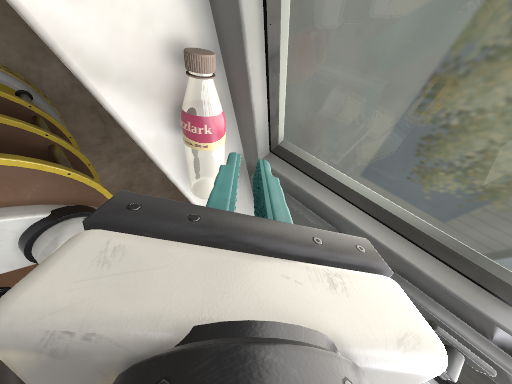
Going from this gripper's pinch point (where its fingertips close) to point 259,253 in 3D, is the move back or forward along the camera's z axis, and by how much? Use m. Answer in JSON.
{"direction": "back", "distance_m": 0.121}

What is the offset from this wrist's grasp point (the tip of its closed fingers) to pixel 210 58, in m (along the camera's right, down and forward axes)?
(-0.036, -0.107, -0.004)

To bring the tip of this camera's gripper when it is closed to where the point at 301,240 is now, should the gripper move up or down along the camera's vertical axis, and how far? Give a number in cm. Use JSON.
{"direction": "down", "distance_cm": 4.5}

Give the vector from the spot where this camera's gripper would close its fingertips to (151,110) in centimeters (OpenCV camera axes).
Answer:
(-11.0, -6.8, 2.3)

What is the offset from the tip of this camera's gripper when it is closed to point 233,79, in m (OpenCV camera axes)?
(-0.021, -0.125, 0.058)

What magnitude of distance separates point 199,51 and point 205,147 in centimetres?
9.7

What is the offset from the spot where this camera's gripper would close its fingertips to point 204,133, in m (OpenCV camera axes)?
(-0.053, -0.045, 0.033)

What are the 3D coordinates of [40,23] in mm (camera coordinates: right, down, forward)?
(-148, -115, 124)

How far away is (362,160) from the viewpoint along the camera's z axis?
222.7cm

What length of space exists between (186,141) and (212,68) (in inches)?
3.47

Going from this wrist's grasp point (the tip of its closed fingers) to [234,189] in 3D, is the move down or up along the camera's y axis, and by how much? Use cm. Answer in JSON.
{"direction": "down", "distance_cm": 2.4}

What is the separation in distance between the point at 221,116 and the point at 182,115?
0.045 meters

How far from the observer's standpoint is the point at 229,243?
61mm

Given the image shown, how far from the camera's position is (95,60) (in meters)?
0.153

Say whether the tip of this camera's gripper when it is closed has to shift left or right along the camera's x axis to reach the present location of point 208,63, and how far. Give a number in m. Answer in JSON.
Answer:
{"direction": "left", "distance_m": 0.038}

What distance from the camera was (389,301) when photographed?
0.190 feet

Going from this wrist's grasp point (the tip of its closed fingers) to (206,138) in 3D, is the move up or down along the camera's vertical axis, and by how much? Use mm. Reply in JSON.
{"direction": "up", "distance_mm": 40}

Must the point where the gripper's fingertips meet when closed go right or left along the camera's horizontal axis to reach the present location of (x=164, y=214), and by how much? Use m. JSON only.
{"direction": "left", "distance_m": 0.024}

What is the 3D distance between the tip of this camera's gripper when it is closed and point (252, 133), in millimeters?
138

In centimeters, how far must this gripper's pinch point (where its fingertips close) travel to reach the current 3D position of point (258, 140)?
14.2
